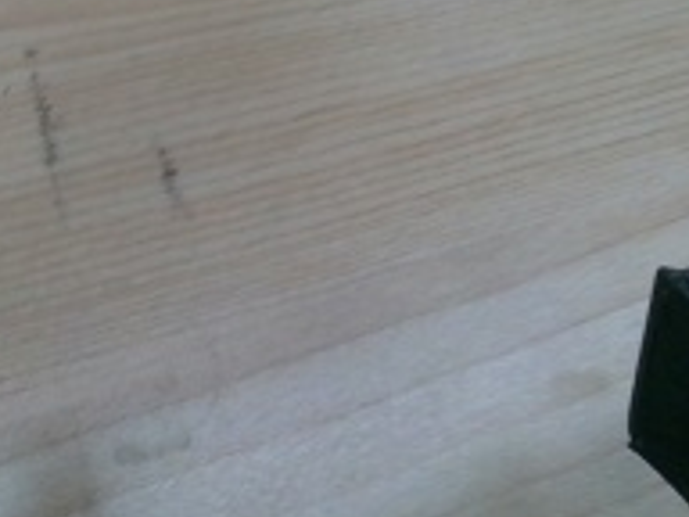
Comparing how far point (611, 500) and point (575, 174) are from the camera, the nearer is point (611, 500).
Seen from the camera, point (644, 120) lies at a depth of 0.159 m.
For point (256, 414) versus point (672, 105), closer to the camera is point (256, 414).
